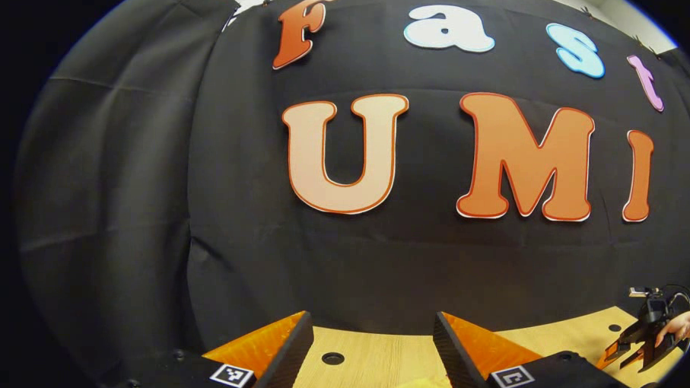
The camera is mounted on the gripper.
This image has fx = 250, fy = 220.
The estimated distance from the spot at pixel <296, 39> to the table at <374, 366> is 108.3 centimetres.
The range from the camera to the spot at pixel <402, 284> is 58.6 centimetres.
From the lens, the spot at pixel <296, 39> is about 63.1 centimetres away.
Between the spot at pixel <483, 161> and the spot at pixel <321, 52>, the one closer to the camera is the spot at pixel <483, 161>.
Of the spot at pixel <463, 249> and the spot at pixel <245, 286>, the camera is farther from the spot at pixel <245, 286>.
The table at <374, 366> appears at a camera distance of 44.5 centimetres.
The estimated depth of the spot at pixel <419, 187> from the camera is 54.7 centimetres.
